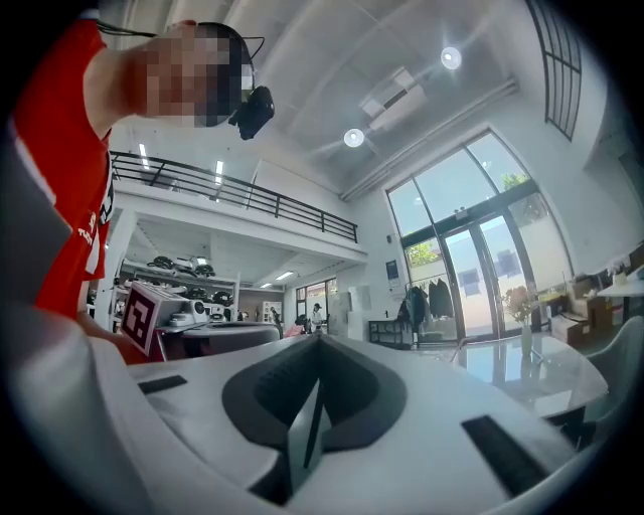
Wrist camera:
the surface at column 388, row 168 z distance from camera	3.82 metres
closer to viewer the surface at column 272, row 214 vs the surface at column 334, row 225	the surface at column 272, row 214
nearer the camera, the surface at column 400, row 219 or the surface at column 400, row 285	the surface at column 400, row 285
